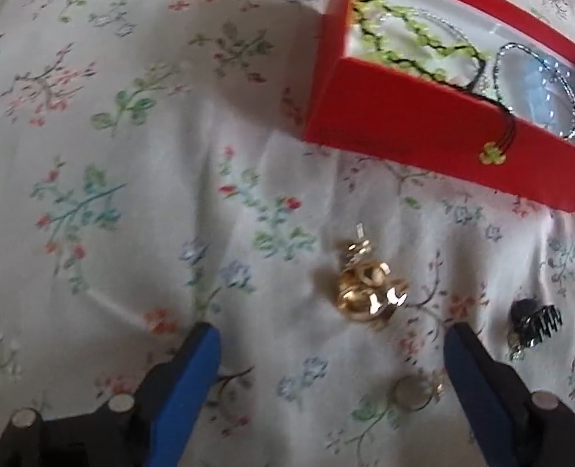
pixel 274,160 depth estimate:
155 mm.
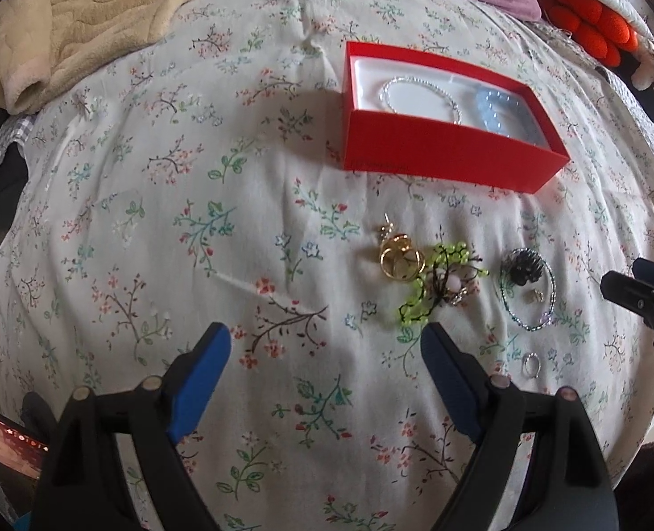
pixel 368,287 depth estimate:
161 mm.
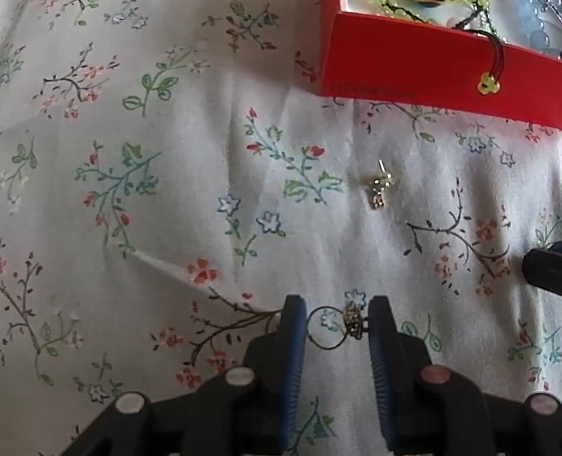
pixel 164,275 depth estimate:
142 mm.
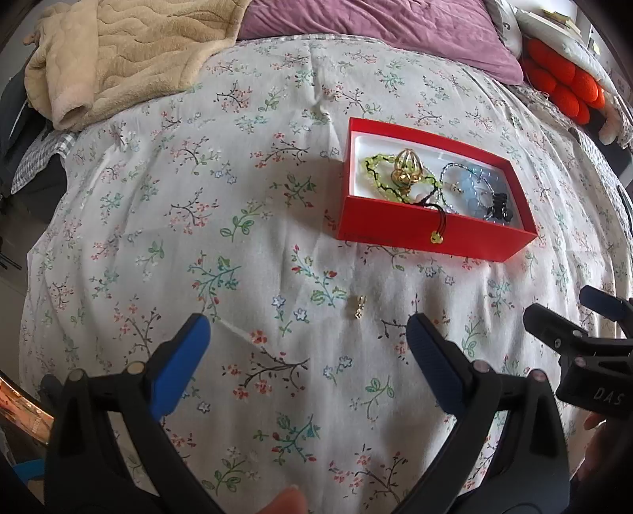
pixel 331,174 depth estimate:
228 mm.
